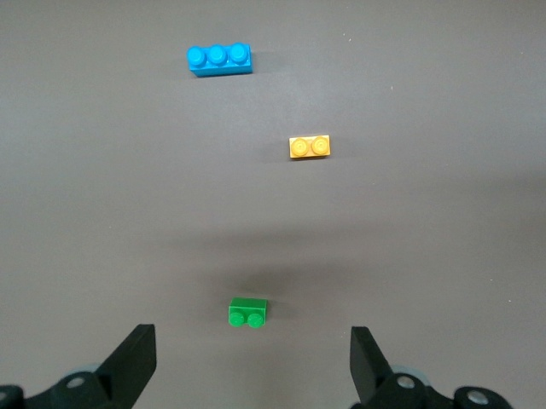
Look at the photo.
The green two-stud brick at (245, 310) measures 43 mm across.
